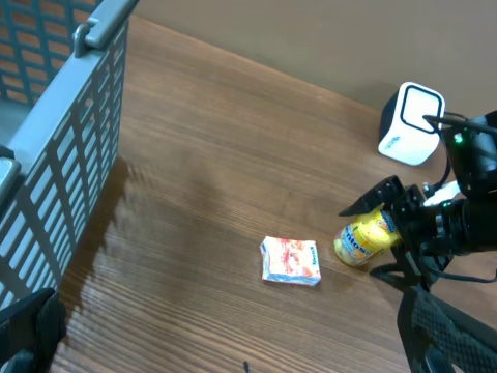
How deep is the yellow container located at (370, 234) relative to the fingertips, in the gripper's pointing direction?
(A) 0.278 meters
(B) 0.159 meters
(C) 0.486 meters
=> (A) 0.278 meters
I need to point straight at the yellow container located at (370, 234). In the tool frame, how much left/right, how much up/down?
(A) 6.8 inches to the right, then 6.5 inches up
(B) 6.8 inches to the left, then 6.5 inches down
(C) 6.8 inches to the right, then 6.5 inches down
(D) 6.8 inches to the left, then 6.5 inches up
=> (C) 6.8 inches to the right, then 6.5 inches down
